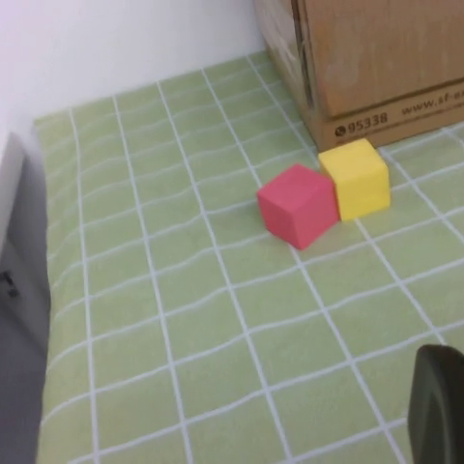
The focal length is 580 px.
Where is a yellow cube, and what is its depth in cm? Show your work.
Location: (354, 164)
Edge pixels: (346, 144), (369, 212)
Span in pixels = √((369 - 346)² + (212 - 144)²) = 72 px
Real span ≈ 4.9 cm
Depth = focal length · real span / span in pixels = 580 · 4.9 / 72 = 39.5 cm
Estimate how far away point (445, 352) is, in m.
0.106
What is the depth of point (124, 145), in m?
0.544
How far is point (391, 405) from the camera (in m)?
0.293
